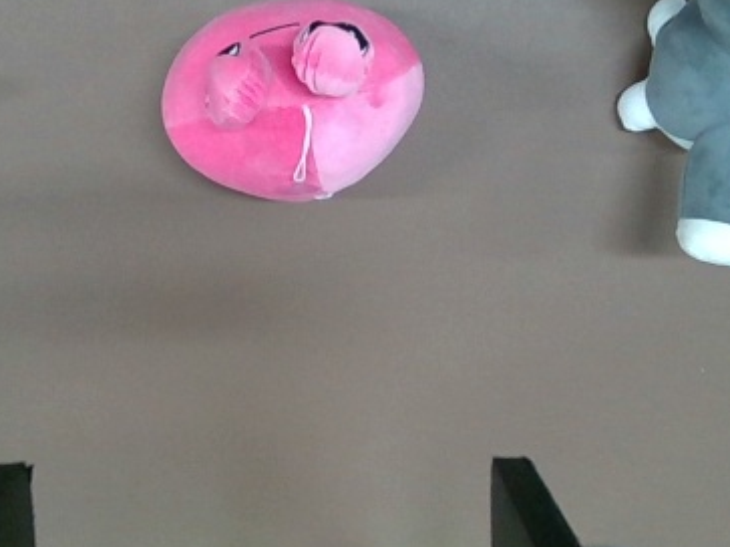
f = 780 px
I want to know the distance between the gripper fingertips and the pink toy seen at (x=294, y=91). (in inches)
13.9 inches

